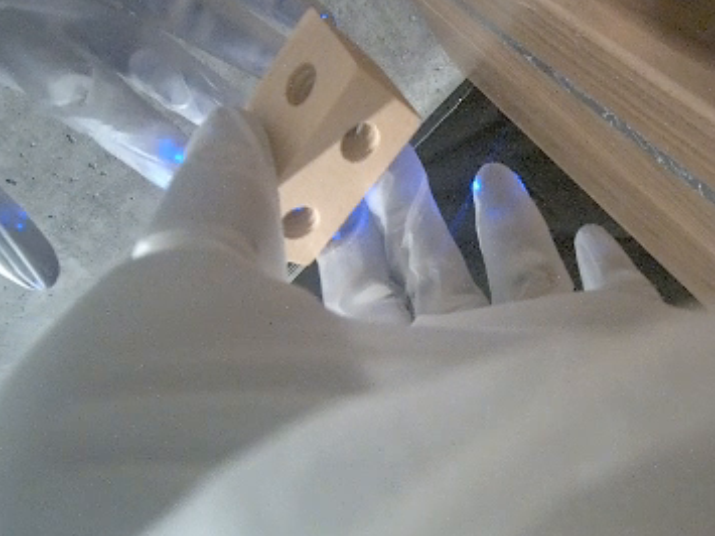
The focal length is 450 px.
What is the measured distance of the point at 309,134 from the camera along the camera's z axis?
0.127 metres

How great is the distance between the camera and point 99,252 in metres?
0.837

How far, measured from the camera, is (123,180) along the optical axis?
77.4cm

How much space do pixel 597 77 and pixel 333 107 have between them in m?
0.240

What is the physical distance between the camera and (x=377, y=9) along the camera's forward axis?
0.725 m

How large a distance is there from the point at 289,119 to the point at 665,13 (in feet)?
0.545

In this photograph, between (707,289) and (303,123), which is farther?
(707,289)

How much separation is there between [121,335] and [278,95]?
86 mm

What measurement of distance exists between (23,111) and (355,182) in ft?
2.296

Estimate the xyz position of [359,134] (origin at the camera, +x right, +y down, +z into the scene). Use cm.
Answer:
(0.2, -3.5, 13.4)

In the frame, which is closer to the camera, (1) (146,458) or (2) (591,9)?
(1) (146,458)

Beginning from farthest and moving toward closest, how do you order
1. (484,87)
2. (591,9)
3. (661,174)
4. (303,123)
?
(484,87) > (661,174) > (591,9) > (303,123)

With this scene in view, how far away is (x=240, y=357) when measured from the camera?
6.7 centimetres

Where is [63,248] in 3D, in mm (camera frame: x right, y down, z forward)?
(-439, -24, 816)

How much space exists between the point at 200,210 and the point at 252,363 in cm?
4.1

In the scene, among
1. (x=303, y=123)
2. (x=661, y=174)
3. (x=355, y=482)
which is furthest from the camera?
(x=661, y=174)

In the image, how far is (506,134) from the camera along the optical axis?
2.268ft

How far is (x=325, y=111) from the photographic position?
12.4cm

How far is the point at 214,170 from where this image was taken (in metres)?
0.107

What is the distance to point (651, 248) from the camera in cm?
45.8

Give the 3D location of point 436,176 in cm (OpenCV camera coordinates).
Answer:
(13.9, -14.4, 76.6)

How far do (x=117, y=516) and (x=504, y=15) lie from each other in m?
0.405

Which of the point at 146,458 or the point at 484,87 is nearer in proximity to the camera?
the point at 146,458
